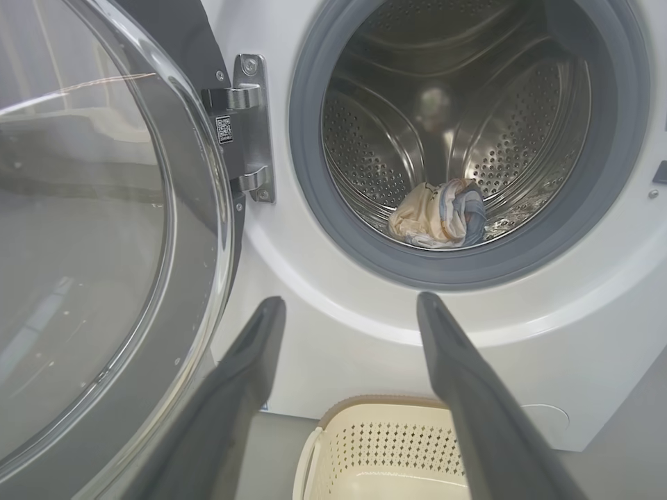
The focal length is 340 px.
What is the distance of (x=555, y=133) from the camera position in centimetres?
60.3

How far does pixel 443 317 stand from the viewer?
0.288 feet

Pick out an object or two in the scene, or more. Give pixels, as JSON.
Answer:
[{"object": "glass bowl", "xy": [55, 229]}]

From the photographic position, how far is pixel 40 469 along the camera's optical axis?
190 mm

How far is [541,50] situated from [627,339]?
482 mm

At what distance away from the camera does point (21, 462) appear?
0.19m

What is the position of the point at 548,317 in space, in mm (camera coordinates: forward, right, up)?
(386, 262, -82)

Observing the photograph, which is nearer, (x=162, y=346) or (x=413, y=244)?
(x=162, y=346)

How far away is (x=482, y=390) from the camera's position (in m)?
0.07

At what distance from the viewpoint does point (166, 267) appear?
258mm

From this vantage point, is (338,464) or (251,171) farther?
(338,464)

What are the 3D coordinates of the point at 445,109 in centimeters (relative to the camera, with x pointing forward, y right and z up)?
(63.0, 21.1, 26.4)

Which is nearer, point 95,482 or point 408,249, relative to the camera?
point 95,482

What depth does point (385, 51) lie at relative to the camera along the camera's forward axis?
1.950ft

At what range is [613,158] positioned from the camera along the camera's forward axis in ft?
0.98

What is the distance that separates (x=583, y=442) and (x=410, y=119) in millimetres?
628

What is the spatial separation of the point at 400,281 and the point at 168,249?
258 mm

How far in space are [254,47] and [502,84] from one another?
0.48 m
